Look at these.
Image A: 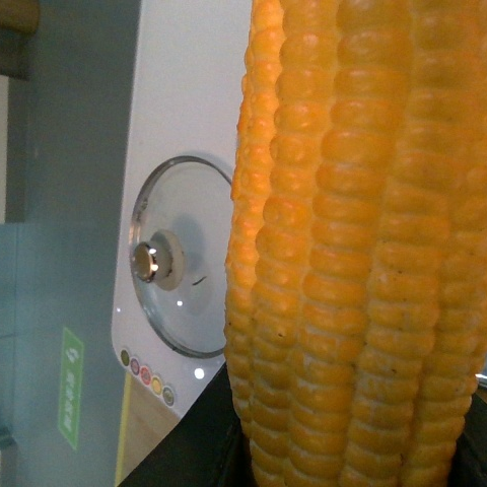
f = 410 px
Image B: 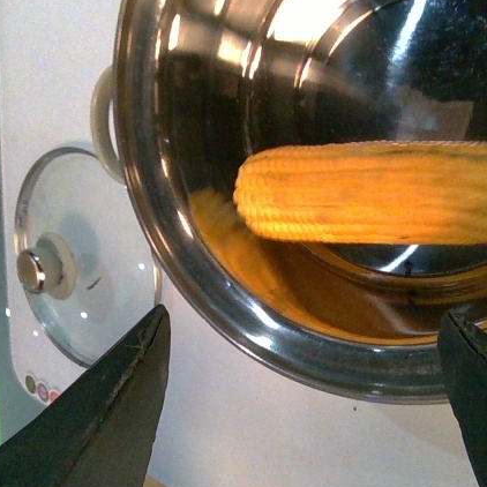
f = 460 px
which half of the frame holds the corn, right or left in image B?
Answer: right
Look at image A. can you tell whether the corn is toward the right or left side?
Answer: right
